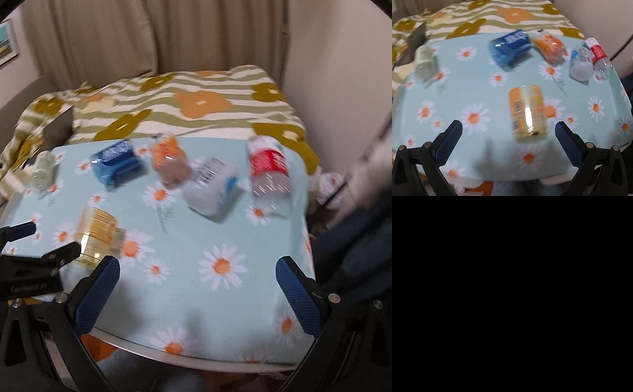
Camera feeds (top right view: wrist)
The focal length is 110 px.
The striped floral blanket seen at (509,15) is at a depth of 658 mm.
The photo places the yellow-orange label seen at (527,111) at a depth of 160 mm.
Relative to the camera, the surface at (508,183) sits at a depth of 157 mm.
Relative to the camera, the table seen at (456,95) sits at a depth of 224 mm.
The camera sees the surface at (597,95) at a depth of 233 mm.
Ranking the surface at (468,166) and the surface at (473,77) by depth, the farther comes out as the surface at (473,77).
The yellow-orange label seen at (527,111) and the surface at (468,166) are 154 mm apart.
